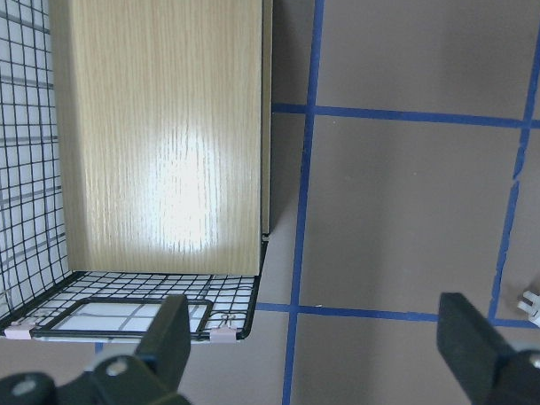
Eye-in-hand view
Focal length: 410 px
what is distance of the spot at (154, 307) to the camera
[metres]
Its depth is about 0.373 metres.

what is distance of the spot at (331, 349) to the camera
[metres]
Its depth is about 0.493 metres.

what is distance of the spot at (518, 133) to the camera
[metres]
Its depth is about 0.457 metres.

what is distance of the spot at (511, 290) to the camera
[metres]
Its depth is about 0.475 metres.

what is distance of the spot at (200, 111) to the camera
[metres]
Its depth is about 0.399 metres.

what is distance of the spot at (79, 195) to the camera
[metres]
Its depth is about 0.416 metres.

